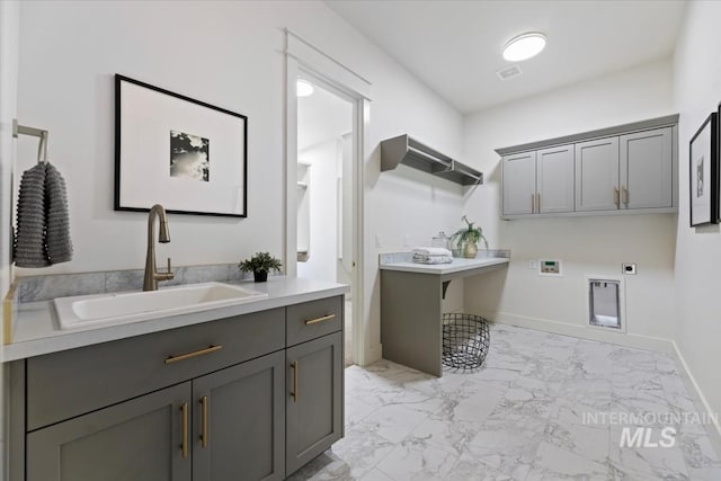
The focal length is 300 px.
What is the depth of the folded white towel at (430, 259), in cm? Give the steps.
Edges: (412, 259), (452, 260)
True size ≈ 37.1 cm
Size in pixels = √((452 − 412)² + (260 − 259)²) = 40 px
Depth = focal length × true size / size in pixels = 300 × 37.1 / 40 = 278.2 cm
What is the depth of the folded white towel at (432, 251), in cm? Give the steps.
Edges: (413, 251), (451, 251)
True size ≈ 36.2 cm
Size in pixels = 451 − 413 = 38 px
Depth = focal length × true size / size in pixels = 300 × 36.2 / 38 = 285.8 cm
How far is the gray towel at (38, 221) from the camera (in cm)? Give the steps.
Edges: (42, 161), (42, 268)
True size ≈ 34.2 cm
Size in pixels = 268 − 161 = 107 px
Depth = focal length × true size / size in pixels = 300 × 34.2 / 107 = 95.9 cm
